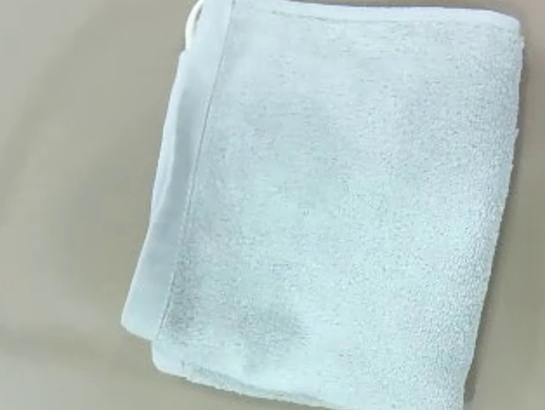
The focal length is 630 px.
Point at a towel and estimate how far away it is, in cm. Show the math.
Pixel: (337, 152)
Opposite edges: (285, 400), (364, 8)
Apparent size = √((364 − 285)² + (400 − 8)²) = 400 px
Actual size ≈ 20.5 cm
Depth = focal length × actual size / apparent size = 630 × 20.5 / 400 = 32.3 cm
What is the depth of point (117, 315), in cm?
35.8
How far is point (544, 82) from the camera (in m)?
0.268
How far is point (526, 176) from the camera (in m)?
0.280
